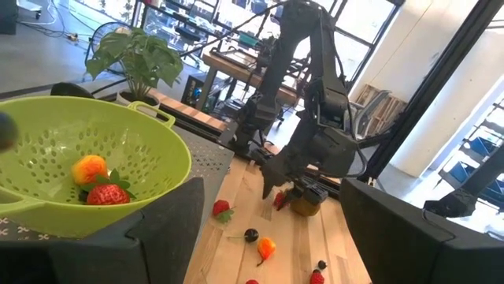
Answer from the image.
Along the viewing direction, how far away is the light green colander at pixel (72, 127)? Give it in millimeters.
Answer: Depth: 243mm.
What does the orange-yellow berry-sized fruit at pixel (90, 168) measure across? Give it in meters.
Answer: The orange-yellow berry-sized fruit at pixel (90, 168): about 0.030m.
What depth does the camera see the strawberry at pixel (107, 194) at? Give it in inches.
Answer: Somewhere near 7.7in.
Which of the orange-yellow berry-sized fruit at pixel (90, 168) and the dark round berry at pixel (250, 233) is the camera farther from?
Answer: The dark round berry is further away.
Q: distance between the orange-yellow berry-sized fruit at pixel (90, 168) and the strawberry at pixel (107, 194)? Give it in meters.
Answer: roughly 0.050m
